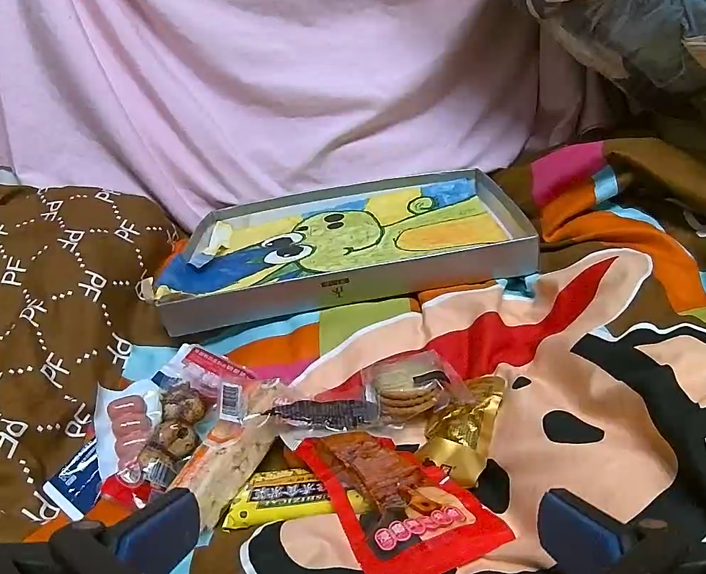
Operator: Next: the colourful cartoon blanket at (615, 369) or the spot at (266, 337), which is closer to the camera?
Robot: the colourful cartoon blanket at (615, 369)
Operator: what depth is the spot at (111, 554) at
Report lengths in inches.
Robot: 2.8 in
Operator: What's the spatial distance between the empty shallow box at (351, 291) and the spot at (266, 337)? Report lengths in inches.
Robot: 3.4 in
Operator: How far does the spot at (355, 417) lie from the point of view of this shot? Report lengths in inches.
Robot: 14.3 in
